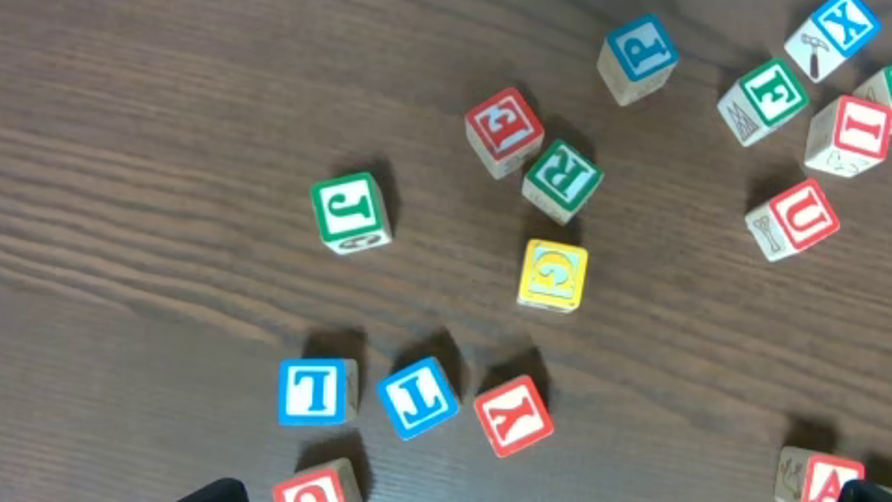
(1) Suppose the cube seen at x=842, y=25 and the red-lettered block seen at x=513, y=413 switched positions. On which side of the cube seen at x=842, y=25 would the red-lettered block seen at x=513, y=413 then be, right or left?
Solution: Right
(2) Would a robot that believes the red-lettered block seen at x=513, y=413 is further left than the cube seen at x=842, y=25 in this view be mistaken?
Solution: No
